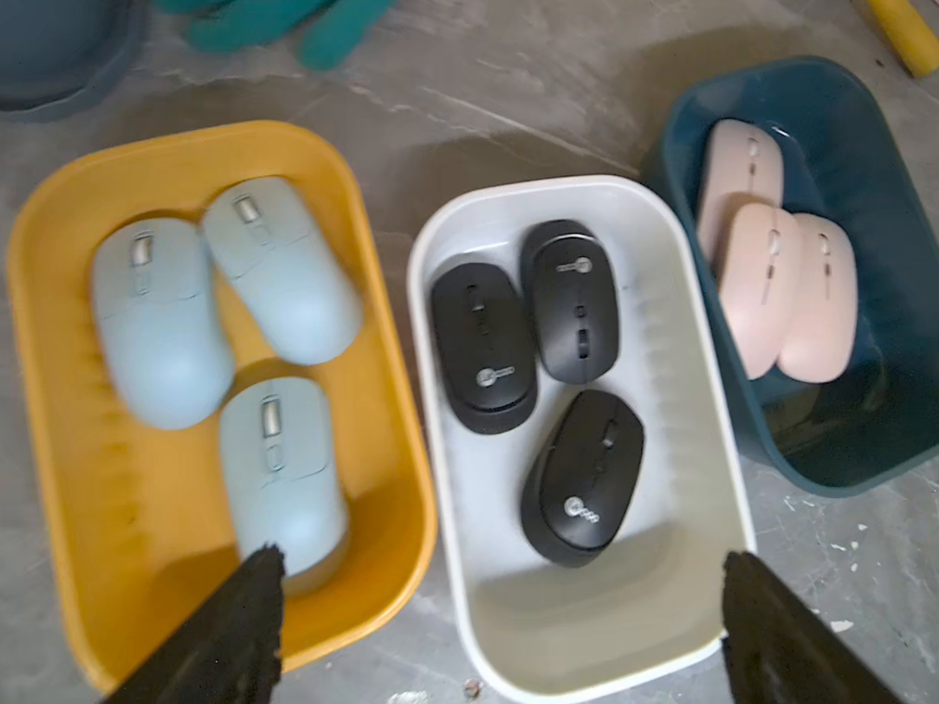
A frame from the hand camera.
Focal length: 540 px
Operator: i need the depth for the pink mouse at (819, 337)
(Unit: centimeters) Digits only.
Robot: 37
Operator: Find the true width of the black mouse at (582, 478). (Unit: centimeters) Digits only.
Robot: 6
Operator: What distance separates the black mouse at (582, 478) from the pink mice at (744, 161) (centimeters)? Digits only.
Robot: 23
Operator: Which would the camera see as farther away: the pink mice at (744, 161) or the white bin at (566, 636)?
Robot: pink mice
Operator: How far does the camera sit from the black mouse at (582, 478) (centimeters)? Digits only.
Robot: 32
